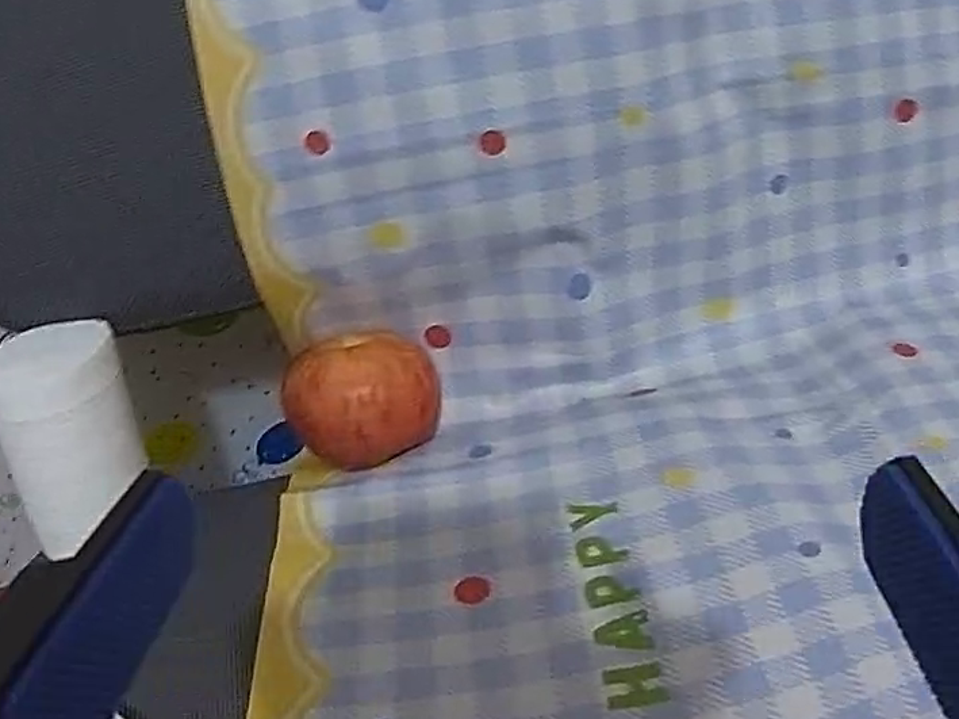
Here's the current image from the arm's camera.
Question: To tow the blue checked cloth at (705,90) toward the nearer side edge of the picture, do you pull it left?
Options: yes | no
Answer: no

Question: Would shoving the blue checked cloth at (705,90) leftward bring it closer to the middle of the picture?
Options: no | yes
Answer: yes

